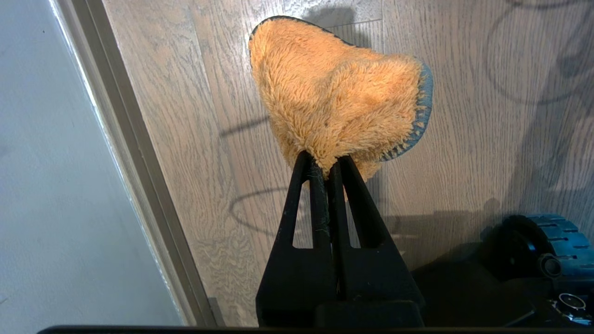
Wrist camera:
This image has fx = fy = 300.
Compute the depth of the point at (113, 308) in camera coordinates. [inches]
15.5
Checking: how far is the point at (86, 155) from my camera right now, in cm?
37.2
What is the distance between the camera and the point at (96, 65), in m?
0.380
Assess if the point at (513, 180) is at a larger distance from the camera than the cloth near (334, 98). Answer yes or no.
Yes.
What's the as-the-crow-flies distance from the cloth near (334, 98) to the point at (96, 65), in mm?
382
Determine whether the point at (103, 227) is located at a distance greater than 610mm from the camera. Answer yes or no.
No.
